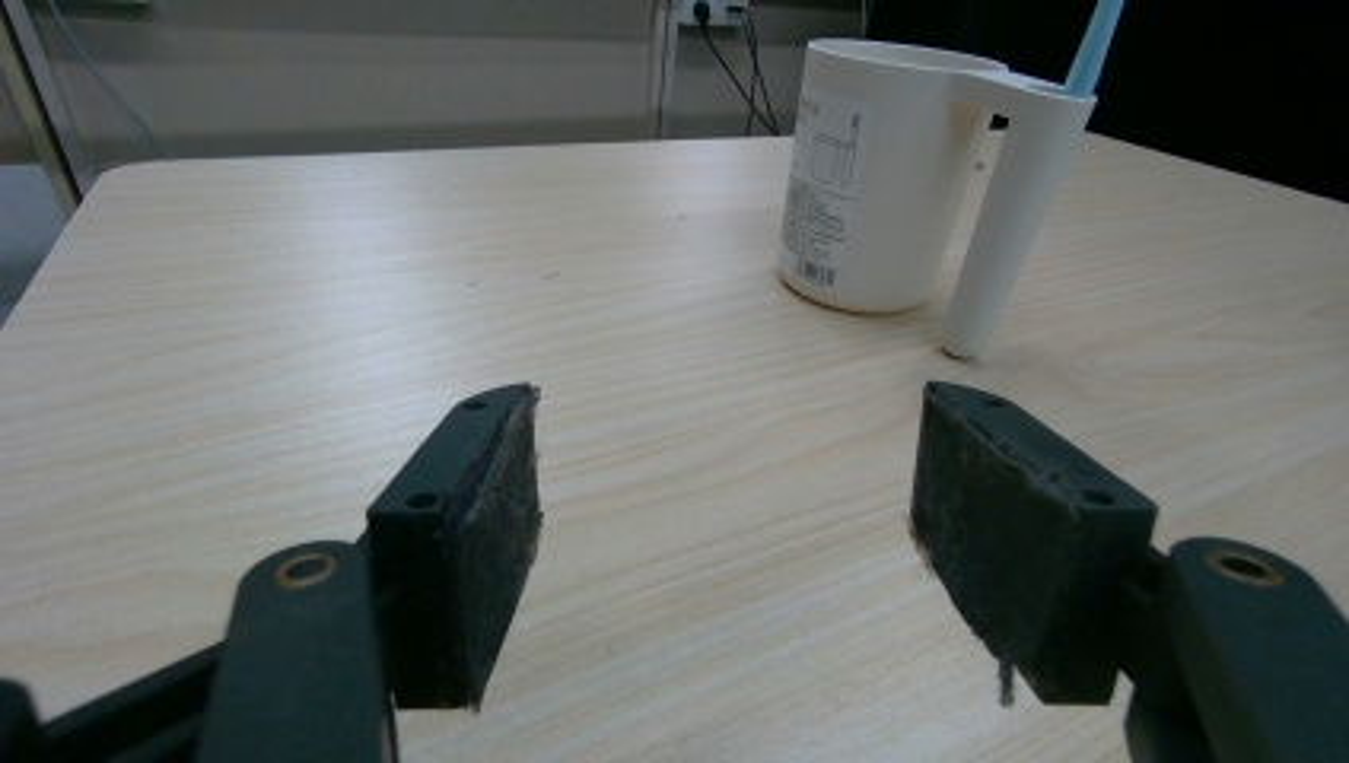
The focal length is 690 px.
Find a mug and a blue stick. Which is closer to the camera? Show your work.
Mug: pixel (873, 170), depth ≈ 24.6 cm
Blue stick: pixel (1096, 46), depth ≈ 20.2 cm
Depths: 20.2 < 24.6
Closer: blue stick
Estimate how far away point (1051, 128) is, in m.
0.208
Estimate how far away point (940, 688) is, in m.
0.139
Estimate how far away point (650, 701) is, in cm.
13.0
